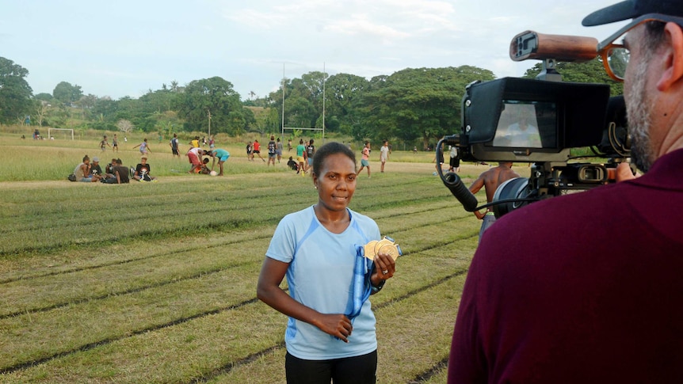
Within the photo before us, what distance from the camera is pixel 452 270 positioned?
26.4 ft

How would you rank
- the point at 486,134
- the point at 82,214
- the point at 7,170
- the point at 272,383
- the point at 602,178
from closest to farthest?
the point at 486,134 < the point at 602,178 < the point at 272,383 < the point at 82,214 < the point at 7,170

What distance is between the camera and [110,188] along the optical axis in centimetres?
1722

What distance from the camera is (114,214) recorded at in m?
12.1

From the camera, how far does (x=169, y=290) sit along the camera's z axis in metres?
6.84

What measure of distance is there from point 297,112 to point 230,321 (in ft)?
243

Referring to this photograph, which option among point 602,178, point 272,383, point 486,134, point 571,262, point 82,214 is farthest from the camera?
point 82,214

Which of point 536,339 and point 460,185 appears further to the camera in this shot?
point 460,185

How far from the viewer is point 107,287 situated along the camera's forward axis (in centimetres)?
688

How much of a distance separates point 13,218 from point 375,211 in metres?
7.62

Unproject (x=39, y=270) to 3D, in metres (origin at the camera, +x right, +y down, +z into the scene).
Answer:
(-3.90, 1.01, 7.64)

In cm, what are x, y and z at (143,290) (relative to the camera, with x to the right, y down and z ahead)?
(-229, 113, 682)

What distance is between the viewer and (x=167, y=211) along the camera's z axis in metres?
12.7

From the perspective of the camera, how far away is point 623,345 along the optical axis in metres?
0.93

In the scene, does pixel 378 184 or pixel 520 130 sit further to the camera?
pixel 378 184

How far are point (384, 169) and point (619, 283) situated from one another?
97.5ft

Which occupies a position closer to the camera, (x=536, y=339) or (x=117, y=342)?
(x=536, y=339)

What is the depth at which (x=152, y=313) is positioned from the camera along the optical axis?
19.6 feet

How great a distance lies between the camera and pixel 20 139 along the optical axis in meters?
48.2

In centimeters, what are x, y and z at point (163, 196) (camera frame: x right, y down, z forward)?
(-461, 12, 1532)

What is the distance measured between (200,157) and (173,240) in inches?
574

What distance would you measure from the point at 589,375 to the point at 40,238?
9.85m

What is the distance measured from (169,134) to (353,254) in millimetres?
65279
